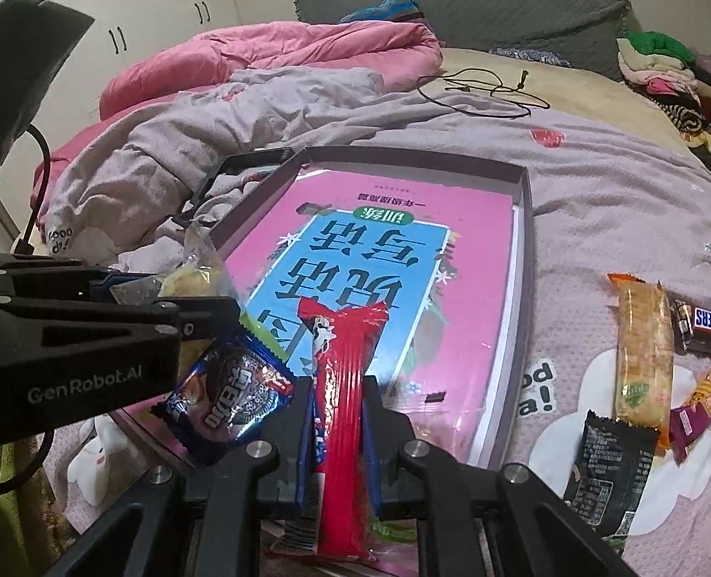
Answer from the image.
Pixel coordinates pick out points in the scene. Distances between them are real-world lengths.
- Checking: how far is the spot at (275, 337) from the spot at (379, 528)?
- 13.2 cm
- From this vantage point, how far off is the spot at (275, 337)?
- 19.5 cm
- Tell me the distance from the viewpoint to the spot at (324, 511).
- 8.3 cm
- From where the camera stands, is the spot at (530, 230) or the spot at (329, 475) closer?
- the spot at (329, 475)
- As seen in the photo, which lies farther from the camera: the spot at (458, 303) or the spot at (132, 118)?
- the spot at (132, 118)
